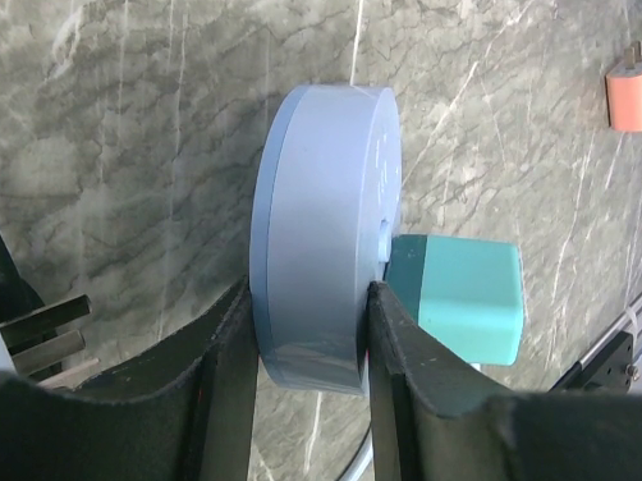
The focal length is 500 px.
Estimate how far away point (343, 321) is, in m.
0.125
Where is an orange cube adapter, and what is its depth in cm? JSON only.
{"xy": [636, 81], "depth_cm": 34.2}
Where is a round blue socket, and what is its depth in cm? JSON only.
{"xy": [329, 183], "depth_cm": 12.3}
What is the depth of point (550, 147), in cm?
32.8
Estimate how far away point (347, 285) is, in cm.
12.2
